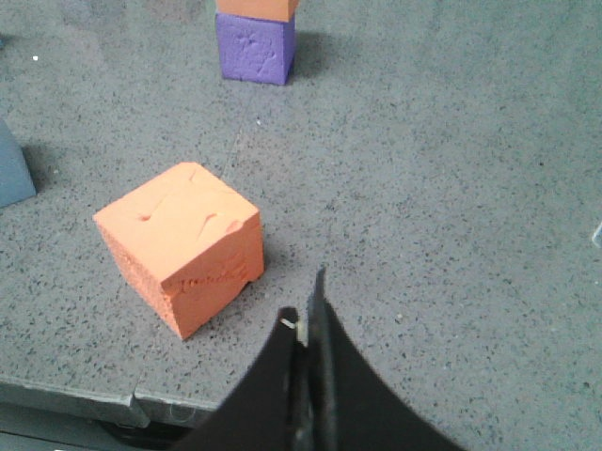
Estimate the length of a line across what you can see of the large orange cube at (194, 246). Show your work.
Physical span ~ 8.2 cm
Edges: (142, 186), (235, 295)
Span in the image = sqrt((235 - 142)**2 + (295 - 186)**2) = 143 px
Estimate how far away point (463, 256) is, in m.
0.300
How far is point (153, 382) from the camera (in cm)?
24.4
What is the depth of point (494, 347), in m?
0.259
